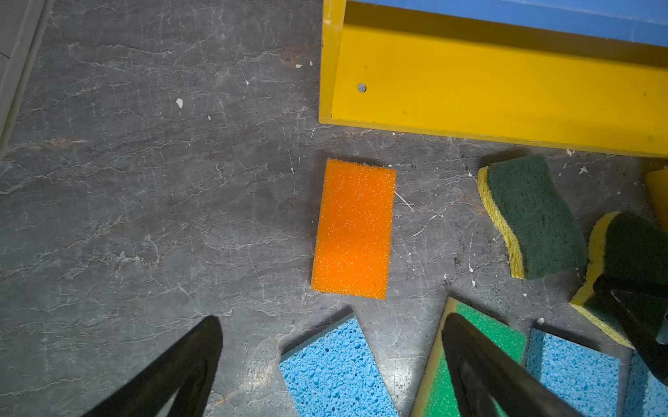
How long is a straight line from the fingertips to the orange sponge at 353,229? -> 12.4cm.
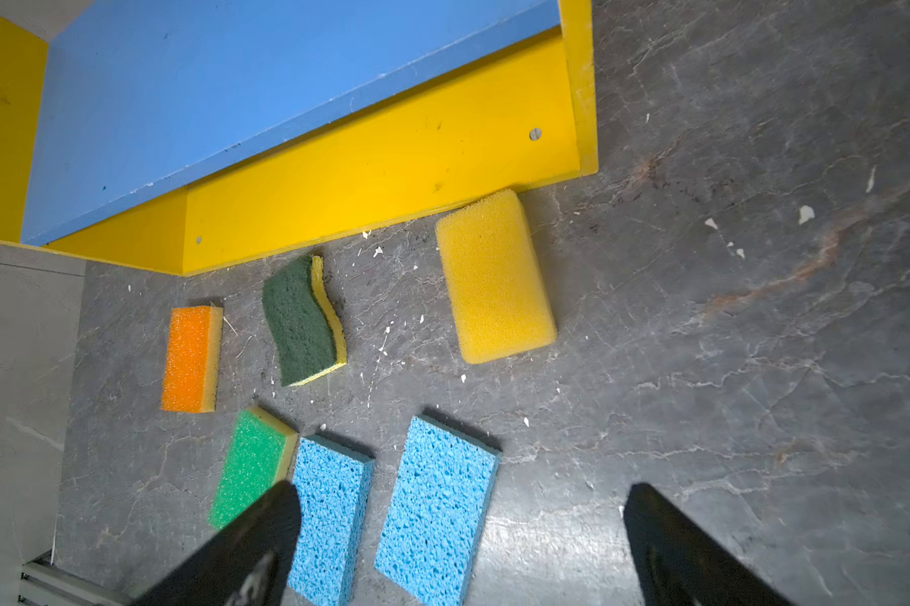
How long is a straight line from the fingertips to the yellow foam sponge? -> 17.6cm.
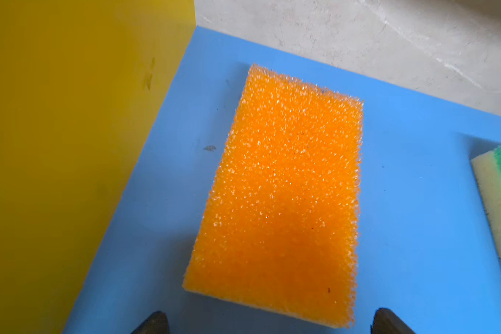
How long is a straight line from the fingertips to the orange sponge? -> 5.1cm.
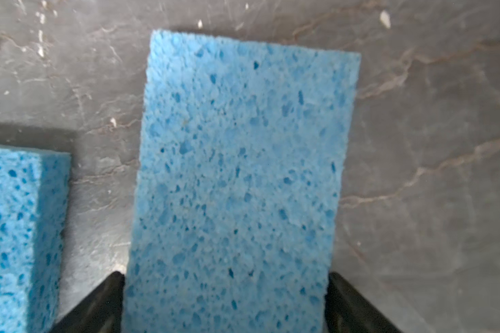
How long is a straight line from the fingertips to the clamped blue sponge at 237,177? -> 4.5cm.
